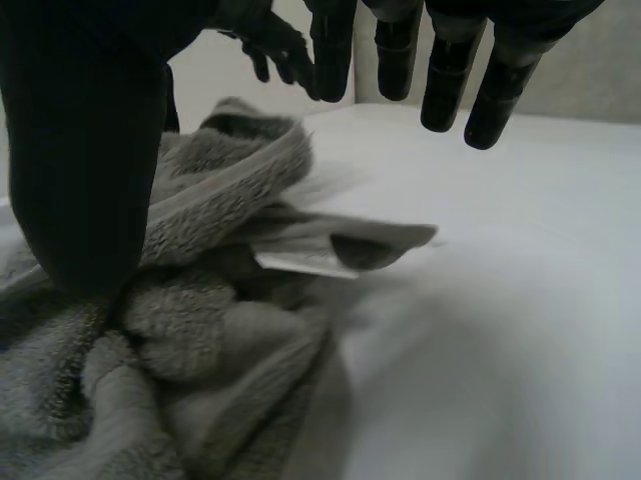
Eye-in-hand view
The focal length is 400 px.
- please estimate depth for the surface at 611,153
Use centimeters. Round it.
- about 46cm
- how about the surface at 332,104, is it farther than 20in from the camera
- yes
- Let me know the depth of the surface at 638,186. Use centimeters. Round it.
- about 37cm
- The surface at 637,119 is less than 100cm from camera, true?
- yes
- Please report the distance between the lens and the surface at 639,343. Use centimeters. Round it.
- about 20cm
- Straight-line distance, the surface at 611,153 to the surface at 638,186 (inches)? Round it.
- about 5in
